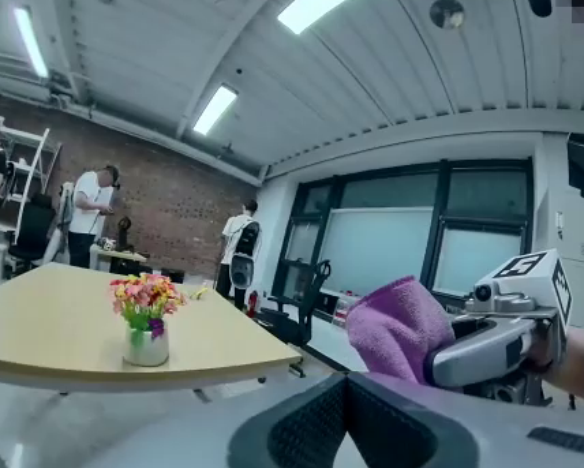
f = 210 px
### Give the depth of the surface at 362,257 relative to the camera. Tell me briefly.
2.57 m.

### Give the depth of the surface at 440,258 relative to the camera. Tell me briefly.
1.78 m.

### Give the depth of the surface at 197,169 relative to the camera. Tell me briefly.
4.13 m.

